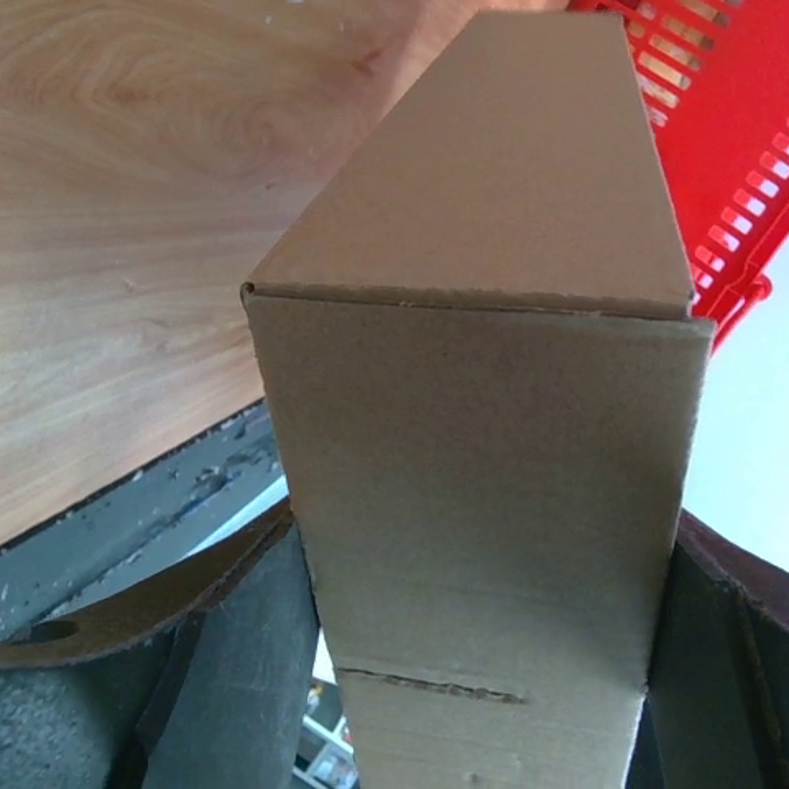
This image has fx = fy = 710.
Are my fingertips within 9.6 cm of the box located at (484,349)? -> yes
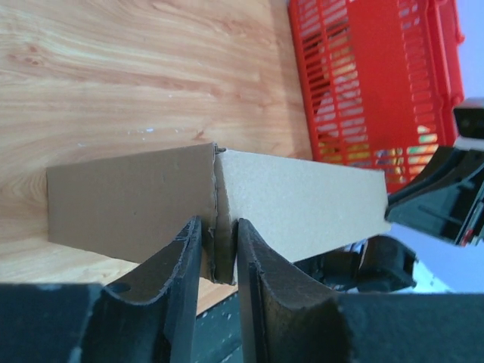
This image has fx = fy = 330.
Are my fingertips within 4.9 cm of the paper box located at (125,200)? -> no
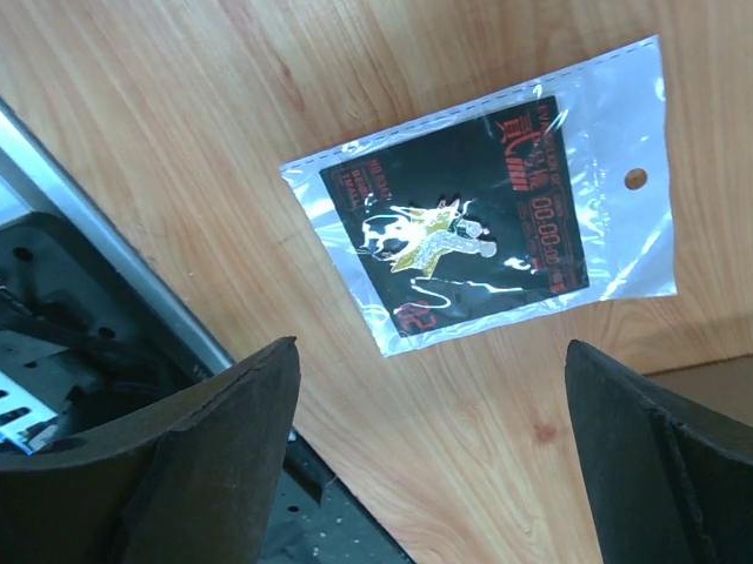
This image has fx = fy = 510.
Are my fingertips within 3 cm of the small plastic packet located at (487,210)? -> no
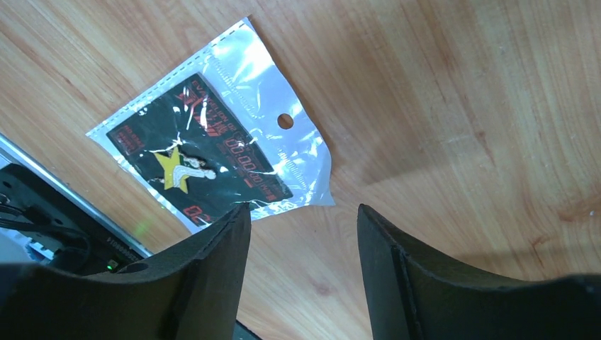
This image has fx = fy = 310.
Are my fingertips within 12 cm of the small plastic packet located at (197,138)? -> yes
